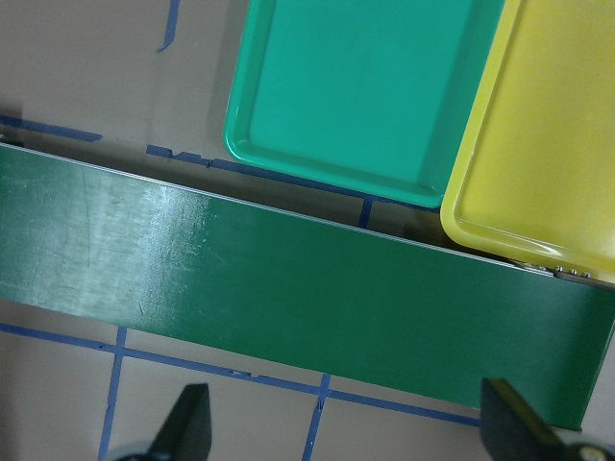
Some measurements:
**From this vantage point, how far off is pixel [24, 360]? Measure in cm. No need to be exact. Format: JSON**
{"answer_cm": 53}

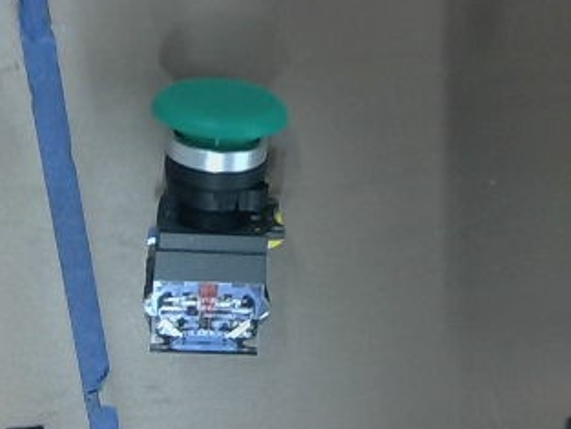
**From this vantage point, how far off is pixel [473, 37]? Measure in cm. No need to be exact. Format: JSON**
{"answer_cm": 26}

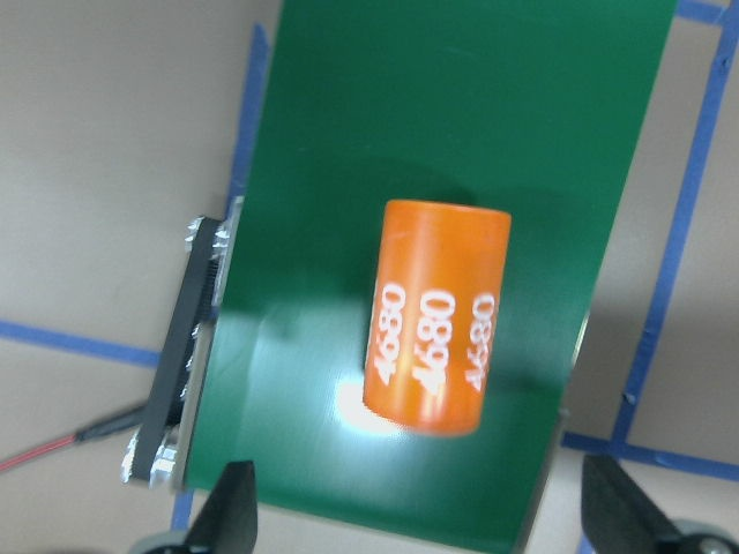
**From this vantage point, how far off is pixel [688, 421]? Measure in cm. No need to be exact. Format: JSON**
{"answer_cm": 31}

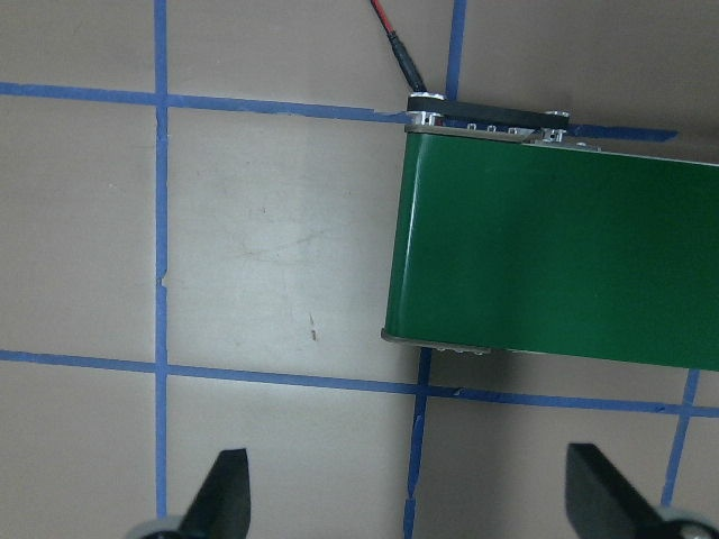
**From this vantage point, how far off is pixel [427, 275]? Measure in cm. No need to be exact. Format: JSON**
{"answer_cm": 38}

